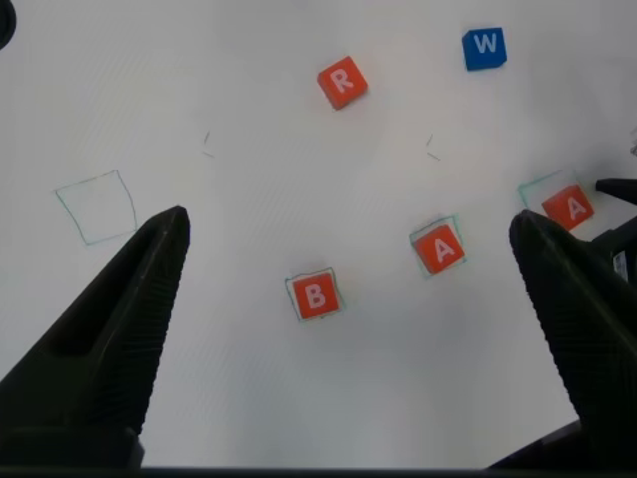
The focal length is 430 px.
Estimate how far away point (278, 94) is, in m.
0.35
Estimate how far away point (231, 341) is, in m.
0.34
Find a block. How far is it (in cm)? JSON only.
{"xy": [343, 84], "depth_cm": 33.7}
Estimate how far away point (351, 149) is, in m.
0.35
